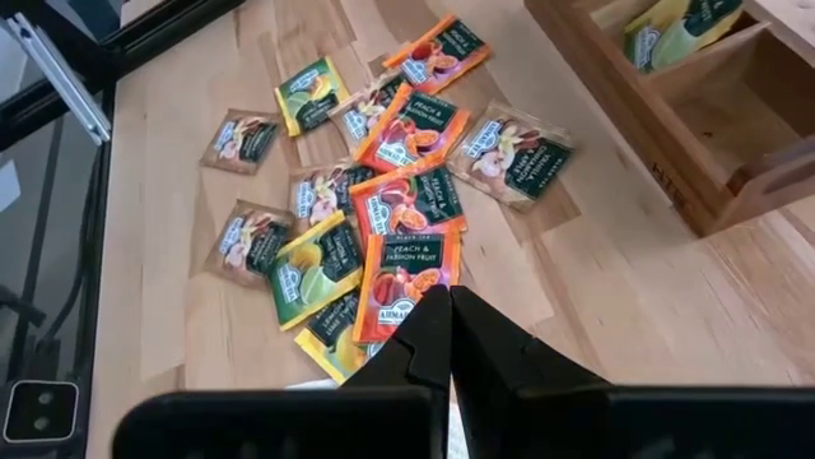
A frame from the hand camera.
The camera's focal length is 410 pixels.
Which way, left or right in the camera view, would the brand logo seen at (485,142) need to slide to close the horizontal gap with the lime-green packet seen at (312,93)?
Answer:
left
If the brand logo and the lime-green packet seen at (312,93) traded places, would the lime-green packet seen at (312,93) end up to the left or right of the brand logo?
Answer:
right
